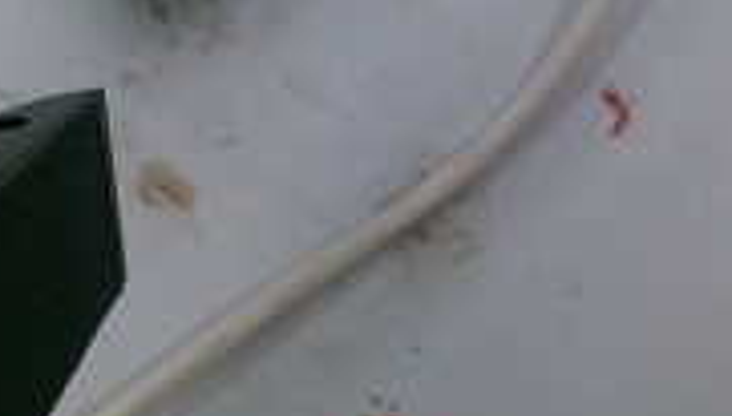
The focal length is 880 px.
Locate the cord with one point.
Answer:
(499,131)

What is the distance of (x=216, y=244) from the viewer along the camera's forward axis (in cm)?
22.4

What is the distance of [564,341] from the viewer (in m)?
0.218

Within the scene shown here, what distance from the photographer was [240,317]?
0.224 m

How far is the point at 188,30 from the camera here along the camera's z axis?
219 millimetres

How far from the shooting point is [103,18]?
22.1 centimetres

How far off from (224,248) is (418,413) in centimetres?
6.4

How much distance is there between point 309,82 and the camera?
21.7 centimetres

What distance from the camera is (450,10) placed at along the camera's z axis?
21.2cm

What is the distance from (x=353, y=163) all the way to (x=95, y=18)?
75mm

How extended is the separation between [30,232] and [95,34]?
14.7 centimetres

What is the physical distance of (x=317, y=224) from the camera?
221mm

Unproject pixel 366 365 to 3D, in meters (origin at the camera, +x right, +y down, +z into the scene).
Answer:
(0.000, 0.039, 0.224)

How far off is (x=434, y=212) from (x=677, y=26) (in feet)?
0.245

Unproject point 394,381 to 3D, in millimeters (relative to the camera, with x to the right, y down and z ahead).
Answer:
(7, 43, 223)

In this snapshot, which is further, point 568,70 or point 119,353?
point 119,353
